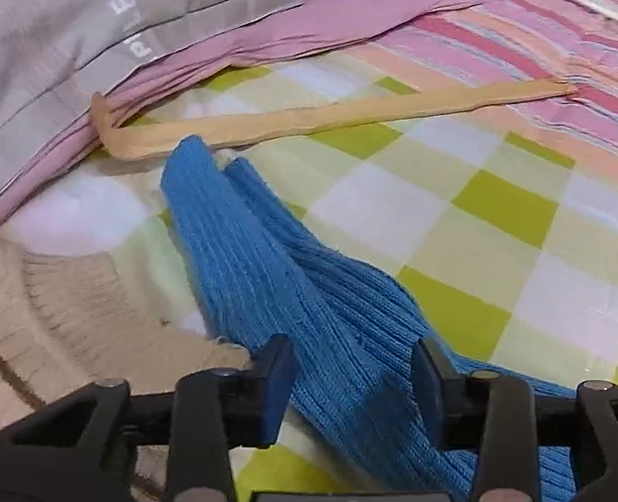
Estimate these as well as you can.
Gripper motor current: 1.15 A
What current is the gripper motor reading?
The gripper motor current reads 1.15 A.

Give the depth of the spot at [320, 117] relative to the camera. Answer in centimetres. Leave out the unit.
32.7

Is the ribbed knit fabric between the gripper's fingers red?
No, it's blue.

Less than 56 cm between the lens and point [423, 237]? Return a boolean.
True

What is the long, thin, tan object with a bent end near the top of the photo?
It looks like a wooden back scratcher.

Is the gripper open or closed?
It's open.

